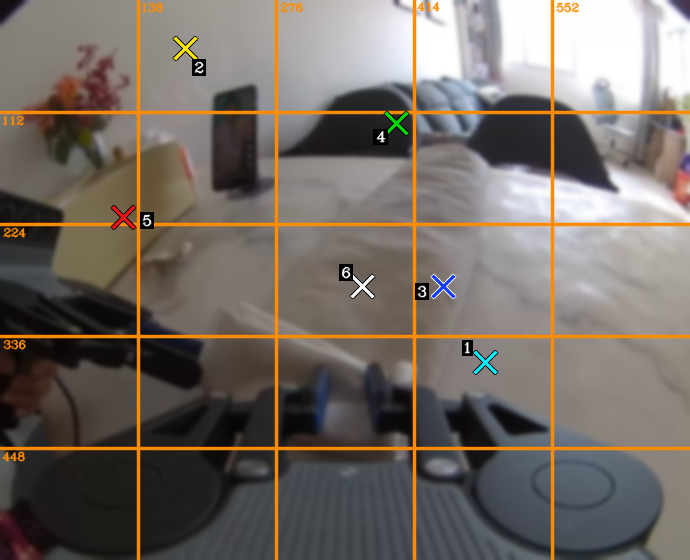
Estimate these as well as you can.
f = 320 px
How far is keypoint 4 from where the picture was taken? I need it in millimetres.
Approximately 1047 millimeters
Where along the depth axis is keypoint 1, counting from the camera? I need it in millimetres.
Approximately 179 millimeters
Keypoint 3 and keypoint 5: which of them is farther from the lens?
Keypoint 5
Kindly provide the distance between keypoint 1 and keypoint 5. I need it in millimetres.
Approximately 421 millimeters
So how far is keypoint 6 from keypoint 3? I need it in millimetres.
Approximately 54 millimeters
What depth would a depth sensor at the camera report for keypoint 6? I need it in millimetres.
Approximately 216 millimeters
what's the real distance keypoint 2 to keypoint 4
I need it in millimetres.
Approximately 781 millimeters
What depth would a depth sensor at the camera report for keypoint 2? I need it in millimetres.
Approximately 659 millimeters
